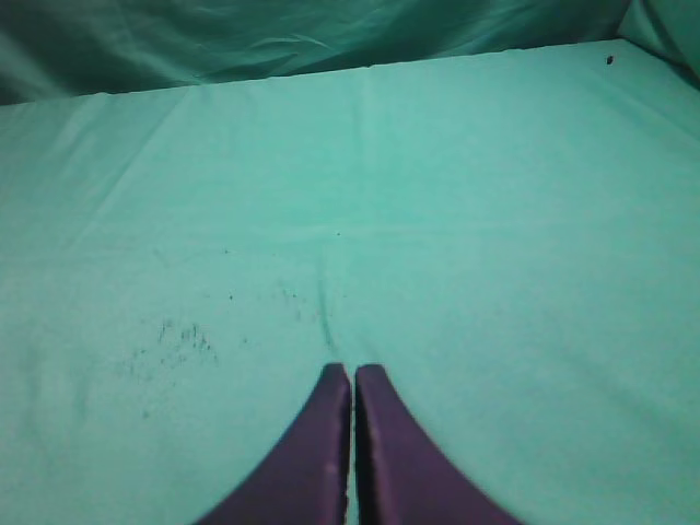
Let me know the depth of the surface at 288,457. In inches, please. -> 3.0
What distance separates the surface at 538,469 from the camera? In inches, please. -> 9.5
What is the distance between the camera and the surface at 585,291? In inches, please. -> 12.8
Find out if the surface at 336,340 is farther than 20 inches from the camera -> Nope
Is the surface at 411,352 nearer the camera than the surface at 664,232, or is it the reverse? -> surface at 411,352
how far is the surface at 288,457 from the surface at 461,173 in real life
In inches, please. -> 15.5
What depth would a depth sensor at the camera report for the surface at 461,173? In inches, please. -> 17.6
